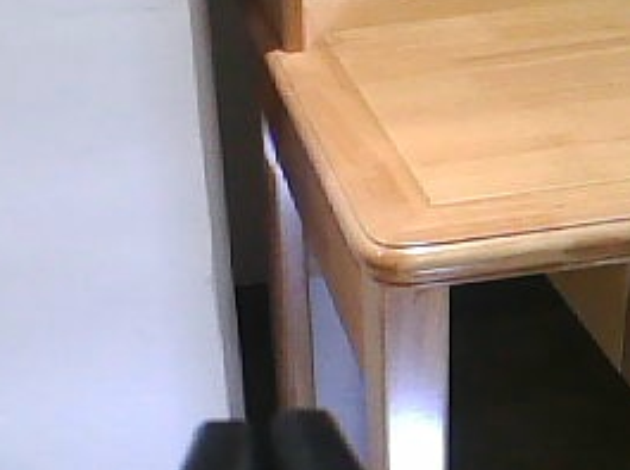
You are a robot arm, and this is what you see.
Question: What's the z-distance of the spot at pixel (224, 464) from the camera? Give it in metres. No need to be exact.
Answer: Approximately 0.10 metres.

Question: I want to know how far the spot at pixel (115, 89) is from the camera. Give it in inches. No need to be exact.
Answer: Close to 32 inches.

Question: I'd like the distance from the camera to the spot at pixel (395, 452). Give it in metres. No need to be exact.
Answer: The camera is 0.66 metres from the spot at pixel (395, 452).

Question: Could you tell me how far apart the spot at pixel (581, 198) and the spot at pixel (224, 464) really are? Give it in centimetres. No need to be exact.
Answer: They're about 53 centimetres apart.

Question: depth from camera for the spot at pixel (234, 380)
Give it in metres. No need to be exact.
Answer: I'd say 0.94 metres.

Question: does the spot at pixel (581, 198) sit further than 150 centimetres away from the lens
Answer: no

